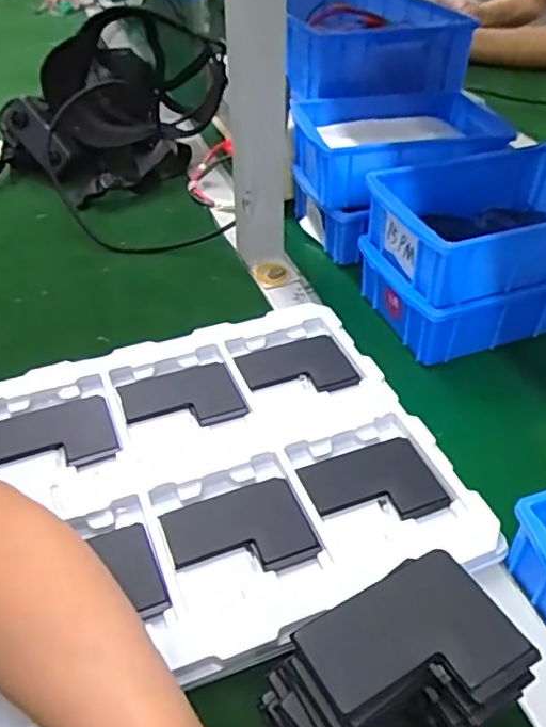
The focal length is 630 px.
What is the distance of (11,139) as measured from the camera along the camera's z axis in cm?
79.8

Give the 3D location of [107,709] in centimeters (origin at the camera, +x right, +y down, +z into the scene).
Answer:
(-7.0, 14.7, 26.3)

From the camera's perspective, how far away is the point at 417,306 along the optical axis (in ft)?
1.728

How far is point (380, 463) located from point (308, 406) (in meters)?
0.075

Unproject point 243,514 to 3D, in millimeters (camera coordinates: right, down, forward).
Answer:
(-20, 102, 420)

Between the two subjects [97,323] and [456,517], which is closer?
[456,517]

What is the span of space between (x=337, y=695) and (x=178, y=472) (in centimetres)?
21.1

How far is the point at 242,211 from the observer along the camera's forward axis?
2.048 ft

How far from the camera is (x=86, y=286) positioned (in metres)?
0.632

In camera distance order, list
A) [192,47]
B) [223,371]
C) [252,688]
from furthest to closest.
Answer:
[192,47] → [223,371] → [252,688]

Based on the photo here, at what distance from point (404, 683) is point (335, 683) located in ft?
0.099

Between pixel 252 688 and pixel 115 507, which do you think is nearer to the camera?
pixel 252 688

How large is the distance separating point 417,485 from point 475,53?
0.991 metres

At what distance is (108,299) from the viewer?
617 millimetres

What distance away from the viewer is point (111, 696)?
267mm

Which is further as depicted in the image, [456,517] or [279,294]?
[279,294]

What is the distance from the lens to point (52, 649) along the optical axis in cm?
27.8

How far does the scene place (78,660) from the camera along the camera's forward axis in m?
0.276

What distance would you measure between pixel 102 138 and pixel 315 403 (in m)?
0.501

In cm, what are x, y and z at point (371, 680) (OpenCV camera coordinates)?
(4.2, 13.6, 26.6)

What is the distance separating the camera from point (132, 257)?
682 millimetres

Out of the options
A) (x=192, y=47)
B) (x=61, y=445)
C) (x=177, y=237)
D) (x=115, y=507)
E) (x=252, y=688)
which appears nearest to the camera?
(x=252, y=688)

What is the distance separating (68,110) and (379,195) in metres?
0.389
